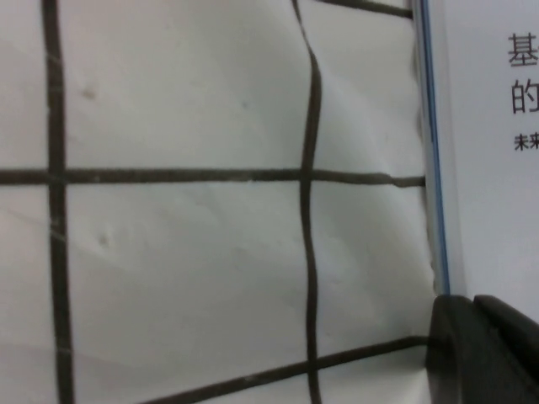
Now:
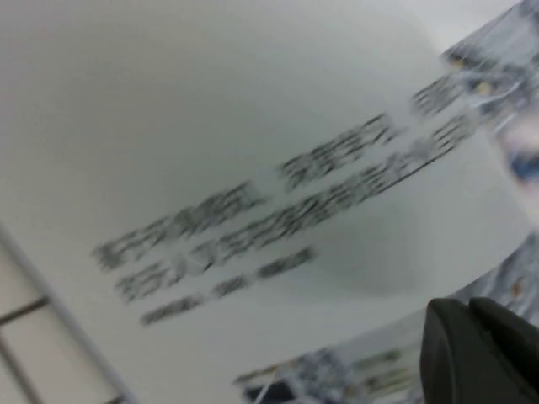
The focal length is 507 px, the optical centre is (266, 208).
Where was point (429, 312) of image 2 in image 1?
on the gripper
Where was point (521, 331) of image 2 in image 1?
on the gripper
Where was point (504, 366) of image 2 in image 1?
on the gripper
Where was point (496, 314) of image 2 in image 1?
on the gripper
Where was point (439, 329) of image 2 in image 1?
on the gripper
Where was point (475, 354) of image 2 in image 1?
on the gripper
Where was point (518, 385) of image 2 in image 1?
on the gripper
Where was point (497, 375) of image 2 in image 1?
on the gripper
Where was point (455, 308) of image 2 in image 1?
on the gripper
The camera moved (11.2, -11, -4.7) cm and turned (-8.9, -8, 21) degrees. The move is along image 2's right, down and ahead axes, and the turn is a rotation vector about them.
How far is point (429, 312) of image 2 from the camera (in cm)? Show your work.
In image 1: it moves with the camera, so can't triangulate
Depth ≈ 10.9 cm
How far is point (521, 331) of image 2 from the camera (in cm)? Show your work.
In image 1: it moves with the camera, so can't triangulate
Depth ≈ 9.4 cm
